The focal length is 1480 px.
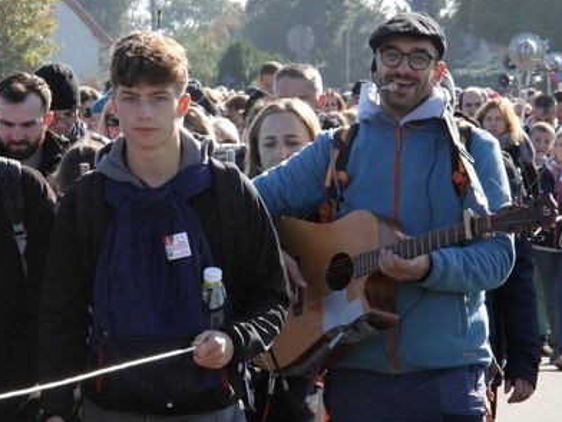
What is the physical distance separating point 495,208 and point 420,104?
0.44 metres

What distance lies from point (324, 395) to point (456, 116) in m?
1.19

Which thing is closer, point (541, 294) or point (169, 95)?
point (169, 95)

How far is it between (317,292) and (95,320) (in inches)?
50.5

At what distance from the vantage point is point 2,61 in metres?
54.2

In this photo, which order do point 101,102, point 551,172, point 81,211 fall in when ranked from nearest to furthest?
point 81,211 < point 101,102 < point 551,172

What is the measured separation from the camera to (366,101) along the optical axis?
5225 millimetres

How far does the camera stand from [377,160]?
201 inches

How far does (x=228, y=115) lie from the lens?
13.8 metres

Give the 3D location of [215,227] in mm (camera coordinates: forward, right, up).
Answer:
(4251, -188, -47)

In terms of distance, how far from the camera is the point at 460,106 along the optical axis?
15.5 metres

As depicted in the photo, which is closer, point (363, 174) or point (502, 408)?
point (363, 174)

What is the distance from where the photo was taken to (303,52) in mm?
26684

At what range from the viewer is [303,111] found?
255 inches

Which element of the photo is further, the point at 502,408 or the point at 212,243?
the point at 502,408

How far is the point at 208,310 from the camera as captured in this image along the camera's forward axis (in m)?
4.17

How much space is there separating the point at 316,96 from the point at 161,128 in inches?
184

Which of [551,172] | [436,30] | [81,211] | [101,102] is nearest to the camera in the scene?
[81,211]

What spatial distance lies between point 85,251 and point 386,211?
1286 mm

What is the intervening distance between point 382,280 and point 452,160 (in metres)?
0.47

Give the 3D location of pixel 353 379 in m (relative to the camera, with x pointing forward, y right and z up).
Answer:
(5.09, 0.25, -0.58)

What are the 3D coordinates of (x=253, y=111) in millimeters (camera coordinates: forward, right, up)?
(9953, -188, 671)

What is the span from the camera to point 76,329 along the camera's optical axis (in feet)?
13.9
